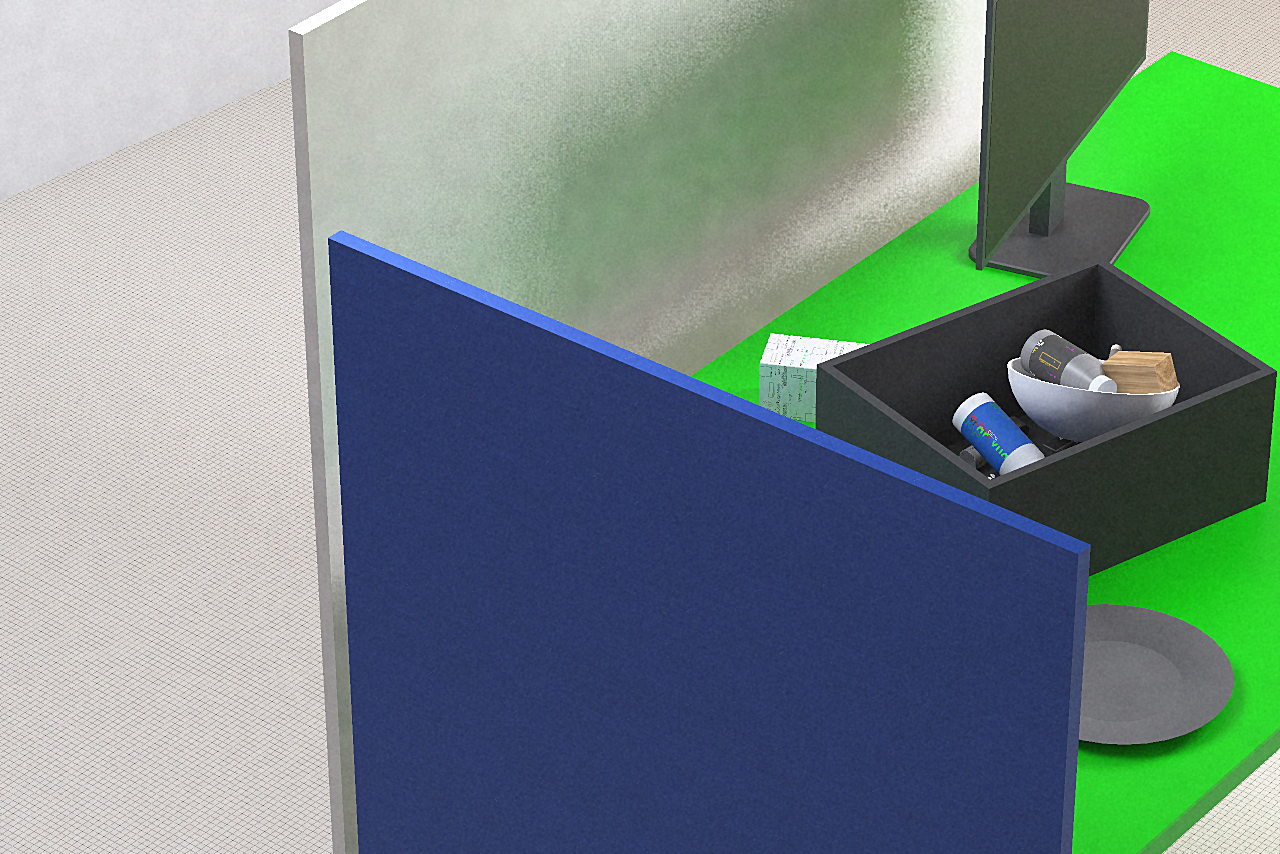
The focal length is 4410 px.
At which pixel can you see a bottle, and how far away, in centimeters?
(994, 434), 476.9 centimeters

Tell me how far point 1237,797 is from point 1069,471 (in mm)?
1415

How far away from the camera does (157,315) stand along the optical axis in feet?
23.033

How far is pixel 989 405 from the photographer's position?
15.722 ft

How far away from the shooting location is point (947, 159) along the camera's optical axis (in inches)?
223.62

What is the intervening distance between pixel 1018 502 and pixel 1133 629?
18.5cm

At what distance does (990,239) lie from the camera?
510.2cm

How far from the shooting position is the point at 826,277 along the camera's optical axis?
5.541 meters

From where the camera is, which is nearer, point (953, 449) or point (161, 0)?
point (953, 449)

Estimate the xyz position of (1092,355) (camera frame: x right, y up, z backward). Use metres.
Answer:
(0.518, 0.082, -5.049)

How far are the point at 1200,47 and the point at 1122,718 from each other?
3405 millimetres

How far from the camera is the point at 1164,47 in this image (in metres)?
7.766

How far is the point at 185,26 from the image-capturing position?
7.466 m

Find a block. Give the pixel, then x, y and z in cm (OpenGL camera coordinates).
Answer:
[1141, 372], at (54.6, 5.9, -480.0)

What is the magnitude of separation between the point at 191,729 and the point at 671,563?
6.128 feet

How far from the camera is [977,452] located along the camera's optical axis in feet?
16.137

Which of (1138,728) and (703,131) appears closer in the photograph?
(1138,728)

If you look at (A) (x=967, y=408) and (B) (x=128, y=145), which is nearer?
(A) (x=967, y=408)

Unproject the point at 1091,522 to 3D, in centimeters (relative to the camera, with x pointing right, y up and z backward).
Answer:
(48.3, -10.2, -472.2)
